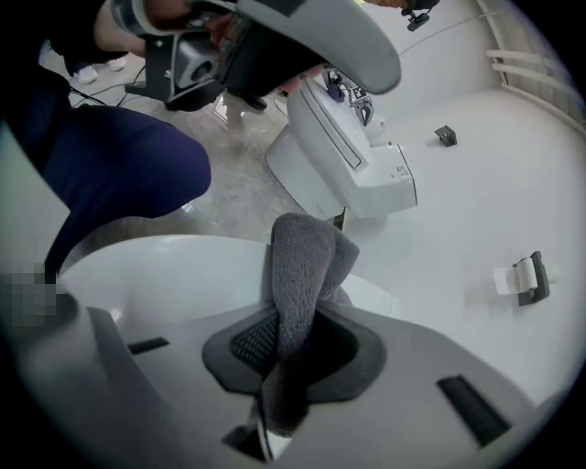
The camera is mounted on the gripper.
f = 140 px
The depth at the cloth located at [302, 262] is 100 mm.
In this image, the depth of the point at [354, 208] is roughly 660 mm.
Comparing how far the point at [369, 157] and the point at [309, 184] are from the camera, the nearer is the point at [369, 157].
The additional distance from the camera to the point at [268, 110], beyond the point at [339, 240], is 679 mm.
The Euclidean distance from the cloth located at [302, 262] to the point at [354, 208] measures 648 mm.
Out of the point at [365, 199] and the point at [338, 248], the one further from the camera is the point at [365, 199].
Straight-line distance, the point at [268, 110] to the point at [369, 157]: 808 mm.
